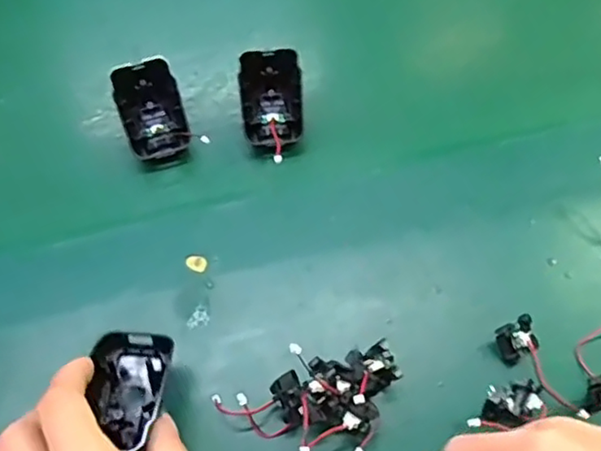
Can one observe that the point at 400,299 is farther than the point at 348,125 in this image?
No

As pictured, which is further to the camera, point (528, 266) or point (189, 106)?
point (189, 106)

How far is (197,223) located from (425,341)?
162mm

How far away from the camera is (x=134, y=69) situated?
0.424m

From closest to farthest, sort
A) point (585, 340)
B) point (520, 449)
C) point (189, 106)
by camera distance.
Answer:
1. point (520, 449)
2. point (585, 340)
3. point (189, 106)

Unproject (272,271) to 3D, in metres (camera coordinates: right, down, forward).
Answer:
(-0.017, 0.029, 0.379)

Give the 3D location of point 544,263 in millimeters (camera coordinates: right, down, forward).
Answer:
(153, 24, 380)

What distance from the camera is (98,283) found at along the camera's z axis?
14.82 inches

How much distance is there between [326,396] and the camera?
32.2 centimetres

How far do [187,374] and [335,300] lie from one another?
0.097m

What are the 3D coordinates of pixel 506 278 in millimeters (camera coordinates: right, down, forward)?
(128, 33, 376)

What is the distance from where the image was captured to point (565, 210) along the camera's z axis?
408 mm

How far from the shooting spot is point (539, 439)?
0.245 metres

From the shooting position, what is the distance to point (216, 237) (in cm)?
38.9

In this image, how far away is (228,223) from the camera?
0.394 meters

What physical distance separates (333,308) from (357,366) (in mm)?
49

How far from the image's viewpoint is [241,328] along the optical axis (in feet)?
1.182

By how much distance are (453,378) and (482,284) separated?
64 millimetres

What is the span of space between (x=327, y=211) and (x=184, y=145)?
0.116 metres

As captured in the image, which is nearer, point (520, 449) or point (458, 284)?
point (520, 449)

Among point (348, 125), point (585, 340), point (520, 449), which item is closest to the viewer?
point (520, 449)

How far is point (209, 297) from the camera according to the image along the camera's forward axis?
370mm

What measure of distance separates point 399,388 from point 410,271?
0.072 meters
